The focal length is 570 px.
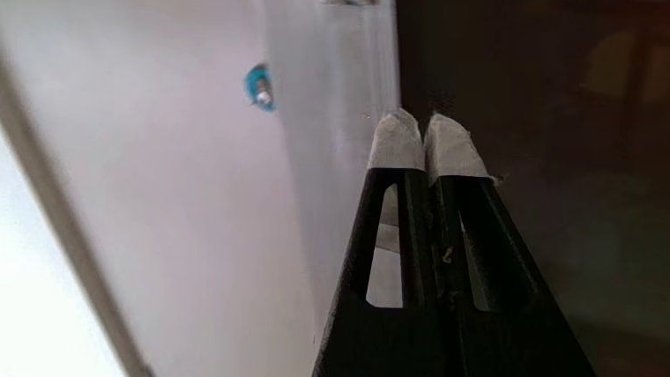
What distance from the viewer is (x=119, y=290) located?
1049 mm

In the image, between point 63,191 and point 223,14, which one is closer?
point 223,14

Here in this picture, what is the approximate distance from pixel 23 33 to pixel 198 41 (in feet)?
0.916

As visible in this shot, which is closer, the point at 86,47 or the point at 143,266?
the point at 86,47

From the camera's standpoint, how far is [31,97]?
2.626ft

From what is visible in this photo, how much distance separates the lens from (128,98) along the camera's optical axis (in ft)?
2.308

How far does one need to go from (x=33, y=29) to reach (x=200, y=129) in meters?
0.247

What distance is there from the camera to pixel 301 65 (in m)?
0.276

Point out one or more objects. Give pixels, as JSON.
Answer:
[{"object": "glass door", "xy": [654, 99]}]

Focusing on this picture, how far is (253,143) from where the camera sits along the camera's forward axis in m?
0.649

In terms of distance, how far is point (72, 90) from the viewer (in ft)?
2.447

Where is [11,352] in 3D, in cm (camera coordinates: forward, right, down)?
(146.6, -77.9, 39.6)

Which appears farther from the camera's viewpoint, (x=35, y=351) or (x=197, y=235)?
(x=35, y=351)

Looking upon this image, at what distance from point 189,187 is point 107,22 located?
223 millimetres

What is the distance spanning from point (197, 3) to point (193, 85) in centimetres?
10.2

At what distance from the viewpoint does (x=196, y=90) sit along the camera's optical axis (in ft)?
2.101

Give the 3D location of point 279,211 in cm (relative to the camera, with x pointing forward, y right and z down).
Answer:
(69.8, -6.3, 2.7)

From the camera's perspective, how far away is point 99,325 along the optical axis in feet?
3.714
